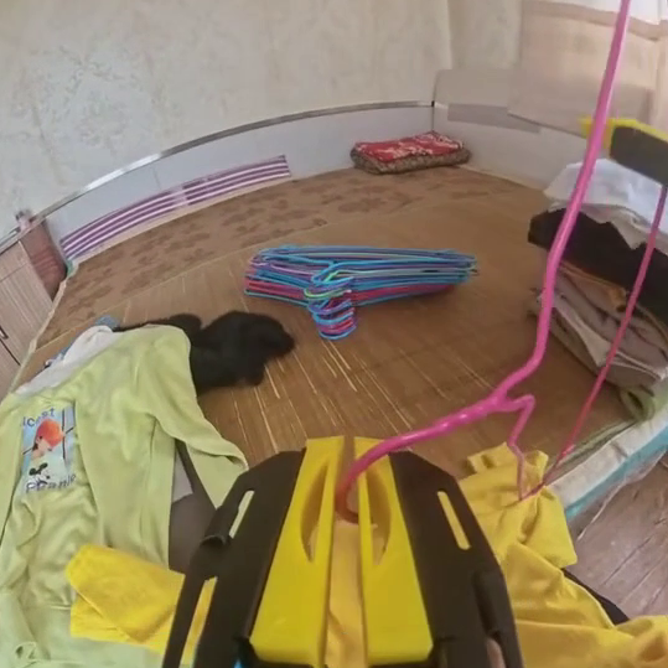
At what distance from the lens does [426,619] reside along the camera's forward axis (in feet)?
0.17

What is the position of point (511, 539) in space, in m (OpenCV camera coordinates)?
(0.195, 0.212, 0.301)

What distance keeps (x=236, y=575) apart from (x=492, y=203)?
5.088ft

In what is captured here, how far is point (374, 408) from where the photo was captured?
20.17 inches

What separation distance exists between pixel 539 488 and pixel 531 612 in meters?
0.15

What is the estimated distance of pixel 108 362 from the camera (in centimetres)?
61.8

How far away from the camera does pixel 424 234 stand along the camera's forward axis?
3.579ft

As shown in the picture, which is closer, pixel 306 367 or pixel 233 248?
pixel 306 367

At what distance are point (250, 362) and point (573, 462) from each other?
1.748ft

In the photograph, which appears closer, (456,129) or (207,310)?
(207,310)

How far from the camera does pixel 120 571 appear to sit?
0.888ft

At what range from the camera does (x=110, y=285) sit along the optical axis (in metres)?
1.30

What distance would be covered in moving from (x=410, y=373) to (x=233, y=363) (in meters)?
0.30

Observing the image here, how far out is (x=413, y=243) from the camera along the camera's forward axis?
40.94 inches

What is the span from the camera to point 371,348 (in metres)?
0.64

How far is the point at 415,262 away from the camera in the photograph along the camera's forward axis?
0.68 m

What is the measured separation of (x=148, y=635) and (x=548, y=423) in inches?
22.65

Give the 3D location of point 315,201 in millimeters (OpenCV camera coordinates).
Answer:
(-88, -619, 1612)

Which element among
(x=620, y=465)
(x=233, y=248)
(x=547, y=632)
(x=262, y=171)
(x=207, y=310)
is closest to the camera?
(x=547, y=632)

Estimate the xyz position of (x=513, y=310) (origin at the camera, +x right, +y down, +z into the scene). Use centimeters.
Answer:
(37.6, -6.6, 69.3)

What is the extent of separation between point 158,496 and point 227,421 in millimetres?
176

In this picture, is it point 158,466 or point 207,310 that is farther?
point 207,310

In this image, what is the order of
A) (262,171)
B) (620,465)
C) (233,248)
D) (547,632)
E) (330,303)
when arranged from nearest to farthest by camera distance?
(547,632), (620,465), (330,303), (233,248), (262,171)
